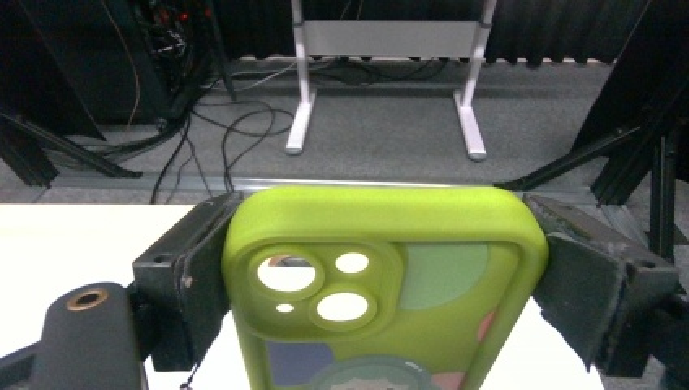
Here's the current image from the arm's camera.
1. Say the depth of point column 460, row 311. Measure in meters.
0.09
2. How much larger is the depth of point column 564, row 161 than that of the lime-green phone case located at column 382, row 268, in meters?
1.10
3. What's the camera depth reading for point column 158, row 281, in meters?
0.06
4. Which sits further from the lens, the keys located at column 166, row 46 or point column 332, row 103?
not in frame
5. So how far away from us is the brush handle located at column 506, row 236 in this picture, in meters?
not in the image
